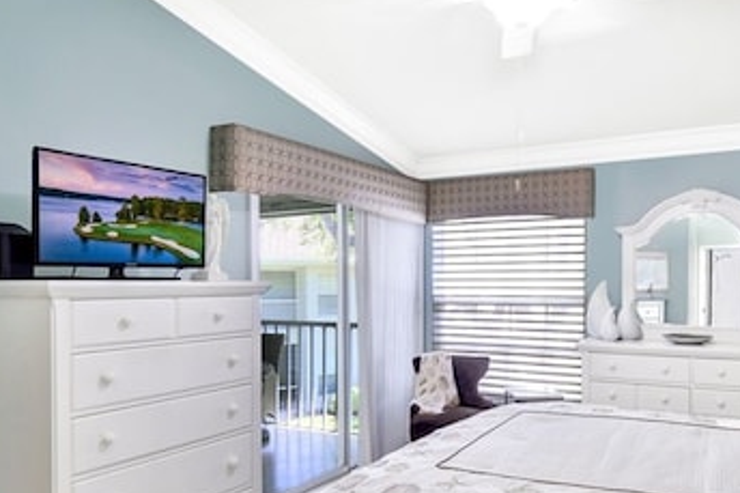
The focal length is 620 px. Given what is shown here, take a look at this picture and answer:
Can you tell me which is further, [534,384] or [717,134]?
[534,384]

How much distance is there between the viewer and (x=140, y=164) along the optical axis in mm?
3095

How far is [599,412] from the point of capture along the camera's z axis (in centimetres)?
237

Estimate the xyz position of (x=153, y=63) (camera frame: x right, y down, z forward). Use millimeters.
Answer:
(-1034, -891, 3315)

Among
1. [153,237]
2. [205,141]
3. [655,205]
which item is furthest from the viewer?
[655,205]

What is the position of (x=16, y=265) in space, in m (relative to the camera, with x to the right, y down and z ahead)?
(-1.35, 0.09, 2.63)

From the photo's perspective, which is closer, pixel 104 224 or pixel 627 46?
pixel 104 224

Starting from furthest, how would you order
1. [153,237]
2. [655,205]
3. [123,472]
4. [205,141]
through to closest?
[655,205], [205,141], [153,237], [123,472]

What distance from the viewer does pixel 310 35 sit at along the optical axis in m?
3.62

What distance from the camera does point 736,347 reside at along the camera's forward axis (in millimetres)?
3599

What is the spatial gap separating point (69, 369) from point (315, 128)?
2.39 meters

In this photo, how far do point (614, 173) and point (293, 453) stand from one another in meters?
3.12

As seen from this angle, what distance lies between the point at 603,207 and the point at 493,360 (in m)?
1.51

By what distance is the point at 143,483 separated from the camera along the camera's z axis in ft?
8.06

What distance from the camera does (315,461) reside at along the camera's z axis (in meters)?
4.40

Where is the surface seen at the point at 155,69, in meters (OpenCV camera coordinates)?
(-1.03, -0.86, 3.32)

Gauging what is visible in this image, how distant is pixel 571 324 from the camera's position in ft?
15.1

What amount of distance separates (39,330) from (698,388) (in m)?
3.48

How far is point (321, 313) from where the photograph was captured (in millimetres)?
4641

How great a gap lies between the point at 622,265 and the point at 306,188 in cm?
232

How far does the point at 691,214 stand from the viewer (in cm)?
407

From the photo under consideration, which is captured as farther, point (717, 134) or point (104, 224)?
point (717, 134)

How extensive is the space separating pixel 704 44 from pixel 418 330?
2.99m
